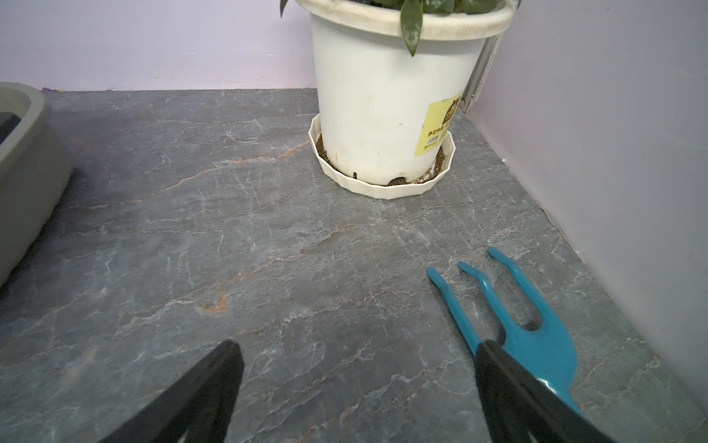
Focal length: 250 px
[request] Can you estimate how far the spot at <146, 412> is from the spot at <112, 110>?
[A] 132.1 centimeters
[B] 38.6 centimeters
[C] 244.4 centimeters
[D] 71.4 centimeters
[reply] B
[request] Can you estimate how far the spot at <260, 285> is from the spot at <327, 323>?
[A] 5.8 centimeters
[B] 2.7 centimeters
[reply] A
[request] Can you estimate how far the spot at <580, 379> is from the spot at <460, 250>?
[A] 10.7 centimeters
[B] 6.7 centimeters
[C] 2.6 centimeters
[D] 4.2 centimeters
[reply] A
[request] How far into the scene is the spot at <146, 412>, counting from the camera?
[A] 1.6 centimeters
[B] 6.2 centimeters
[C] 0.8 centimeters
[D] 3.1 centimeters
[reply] B
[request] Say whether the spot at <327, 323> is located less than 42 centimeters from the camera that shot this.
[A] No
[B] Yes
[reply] B
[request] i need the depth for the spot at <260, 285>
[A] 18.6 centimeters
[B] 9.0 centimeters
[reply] A
